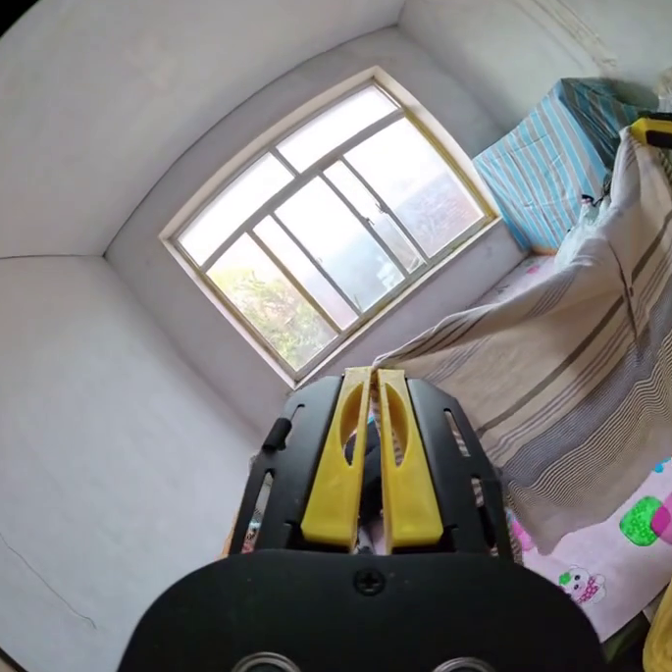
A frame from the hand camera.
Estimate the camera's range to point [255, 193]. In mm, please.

Approx. 2747 millimetres

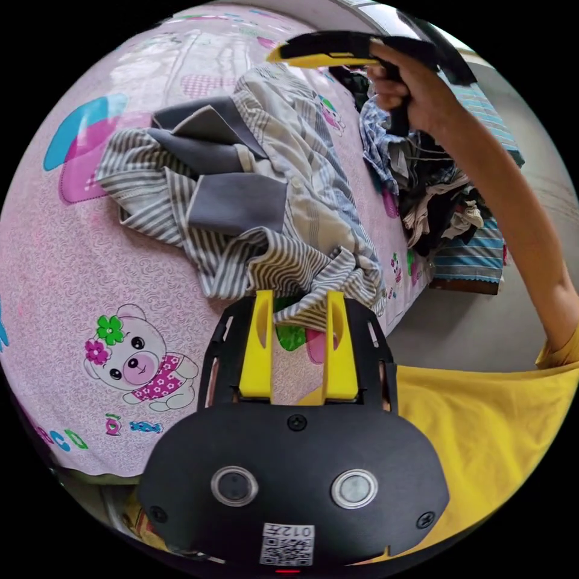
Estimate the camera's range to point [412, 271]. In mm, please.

Approx. 828 millimetres

